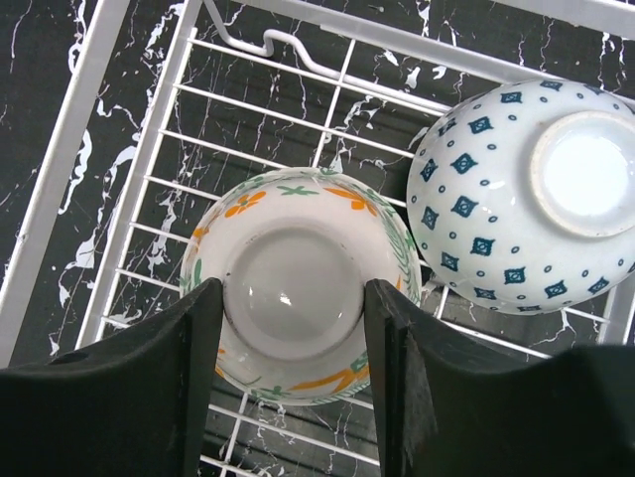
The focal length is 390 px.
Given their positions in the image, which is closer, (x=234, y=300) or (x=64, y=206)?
(x=234, y=300)

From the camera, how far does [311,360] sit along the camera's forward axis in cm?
14.4

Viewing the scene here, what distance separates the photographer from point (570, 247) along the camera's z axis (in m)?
0.151

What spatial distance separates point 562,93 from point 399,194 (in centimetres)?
10.6

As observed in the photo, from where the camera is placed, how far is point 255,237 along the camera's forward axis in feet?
0.474

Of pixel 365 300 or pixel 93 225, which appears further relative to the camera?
pixel 93 225

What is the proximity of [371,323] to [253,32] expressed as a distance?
0.727ft

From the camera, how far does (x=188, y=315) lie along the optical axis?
10.1 centimetres

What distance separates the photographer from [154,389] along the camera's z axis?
0.070 metres

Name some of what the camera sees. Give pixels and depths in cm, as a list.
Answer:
- upside-down orange-floral bowl [298,288]: 14.4 cm
- blue-dotted bowl [526,199]: 14.9 cm
- rack [139,149]: 19.7 cm

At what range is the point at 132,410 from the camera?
0.062 metres

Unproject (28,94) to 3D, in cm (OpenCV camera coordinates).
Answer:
(-19.5, -9.9, 25.9)

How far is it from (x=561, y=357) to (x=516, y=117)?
148 mm

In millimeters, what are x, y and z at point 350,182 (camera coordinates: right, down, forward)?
(14, -26, 169)

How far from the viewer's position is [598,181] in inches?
5.77

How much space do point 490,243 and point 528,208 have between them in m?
0.020

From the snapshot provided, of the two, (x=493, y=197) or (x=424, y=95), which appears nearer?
(x=493, y=197)

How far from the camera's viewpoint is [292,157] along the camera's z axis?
252mm
